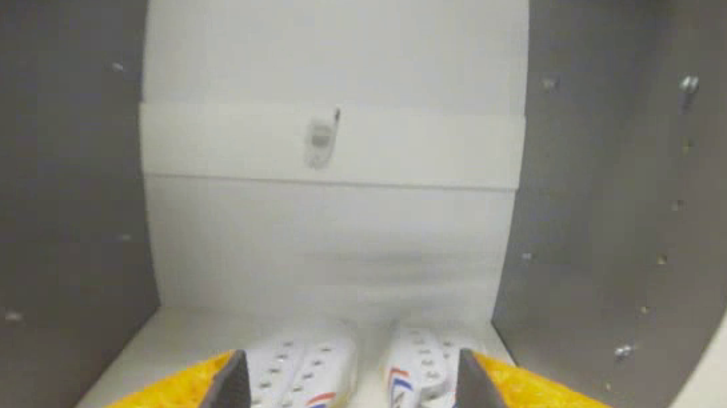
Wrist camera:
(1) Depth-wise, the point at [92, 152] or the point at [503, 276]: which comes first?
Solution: The point at [92, 152]
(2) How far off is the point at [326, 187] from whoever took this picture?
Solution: 36.8 cm
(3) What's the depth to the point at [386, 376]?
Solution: 29.9 cm
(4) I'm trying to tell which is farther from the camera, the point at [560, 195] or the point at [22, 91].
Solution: The point at [560, 195]
